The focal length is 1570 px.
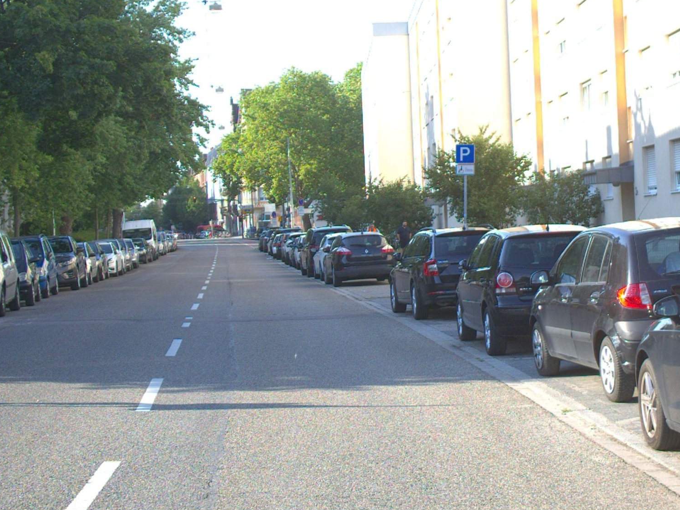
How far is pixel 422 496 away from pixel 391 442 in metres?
2.39

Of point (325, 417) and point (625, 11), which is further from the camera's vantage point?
point (625, 11)

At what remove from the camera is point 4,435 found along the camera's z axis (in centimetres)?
1264

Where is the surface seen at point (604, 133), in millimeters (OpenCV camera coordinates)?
(9024, -4118, 53388)

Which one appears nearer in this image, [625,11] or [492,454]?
[492,454]

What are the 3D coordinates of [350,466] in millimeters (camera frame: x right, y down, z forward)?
(72, 1428, 10644)

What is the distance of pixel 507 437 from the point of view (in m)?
12.0

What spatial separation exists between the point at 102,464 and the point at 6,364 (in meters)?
8.73

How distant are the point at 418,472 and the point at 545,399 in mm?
4431

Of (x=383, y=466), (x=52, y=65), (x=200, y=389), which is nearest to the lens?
(x=383, y=466)

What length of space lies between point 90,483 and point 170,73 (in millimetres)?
36028

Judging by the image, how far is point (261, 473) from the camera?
10.4 metres

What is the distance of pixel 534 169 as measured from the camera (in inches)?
2387

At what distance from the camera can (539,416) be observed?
1328 centimetres

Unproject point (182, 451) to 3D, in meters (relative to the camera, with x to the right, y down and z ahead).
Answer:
(-1.16, 1.43, 11.50)

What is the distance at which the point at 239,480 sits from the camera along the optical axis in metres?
10.1

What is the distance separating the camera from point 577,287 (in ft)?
48.8

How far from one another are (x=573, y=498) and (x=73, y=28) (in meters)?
35.0

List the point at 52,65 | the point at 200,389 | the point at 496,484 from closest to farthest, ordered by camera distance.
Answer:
the point at 496,484
the point at 200,389
the point at 52,65

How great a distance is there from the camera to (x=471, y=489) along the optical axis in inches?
380

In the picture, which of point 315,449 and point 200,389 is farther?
point 200,389

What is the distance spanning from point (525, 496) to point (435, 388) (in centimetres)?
639

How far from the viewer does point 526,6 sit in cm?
7323
